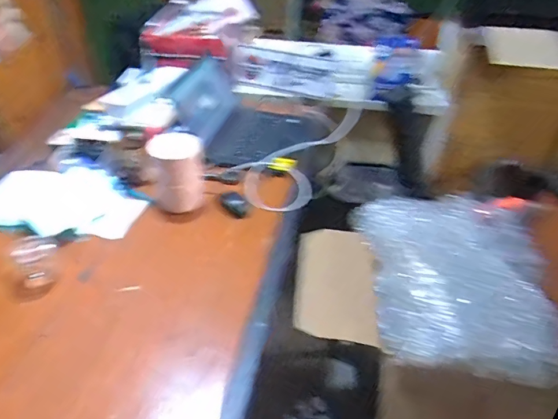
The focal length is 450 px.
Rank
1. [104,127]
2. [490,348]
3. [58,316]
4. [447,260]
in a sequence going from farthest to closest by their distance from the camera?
[104,127] → [447,260] → [490,348] → [58,316]

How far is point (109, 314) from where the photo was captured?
91.6 cm

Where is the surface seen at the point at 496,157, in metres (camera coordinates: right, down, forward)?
(0.982, -0.235, 2.136)

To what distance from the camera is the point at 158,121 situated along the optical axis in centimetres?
141.2

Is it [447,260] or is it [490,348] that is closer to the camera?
[490,348]

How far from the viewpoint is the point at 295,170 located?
132.0 cm

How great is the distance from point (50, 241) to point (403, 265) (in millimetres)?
820

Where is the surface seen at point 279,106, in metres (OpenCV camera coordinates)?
(-0.002, -0.361, 1.594)

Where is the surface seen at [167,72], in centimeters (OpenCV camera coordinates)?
(-41.2, -50.7, 165.0)

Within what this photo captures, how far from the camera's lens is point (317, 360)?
40.99 inches

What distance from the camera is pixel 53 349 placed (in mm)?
812

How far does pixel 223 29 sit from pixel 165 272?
3.713ft

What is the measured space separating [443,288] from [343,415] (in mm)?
371

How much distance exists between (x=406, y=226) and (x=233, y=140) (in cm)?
60.7

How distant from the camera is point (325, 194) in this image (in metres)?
1.749

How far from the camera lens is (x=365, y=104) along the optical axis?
1.894 meters

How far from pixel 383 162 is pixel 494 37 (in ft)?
2.492

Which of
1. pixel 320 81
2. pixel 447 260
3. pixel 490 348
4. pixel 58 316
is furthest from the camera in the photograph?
pixel 320 81

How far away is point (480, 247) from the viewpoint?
1213 mm

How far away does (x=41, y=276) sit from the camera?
90.6cm

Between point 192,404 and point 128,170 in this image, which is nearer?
point 192,404

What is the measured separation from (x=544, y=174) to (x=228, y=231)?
1.815 m

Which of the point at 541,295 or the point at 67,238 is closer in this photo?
the point at 67,238
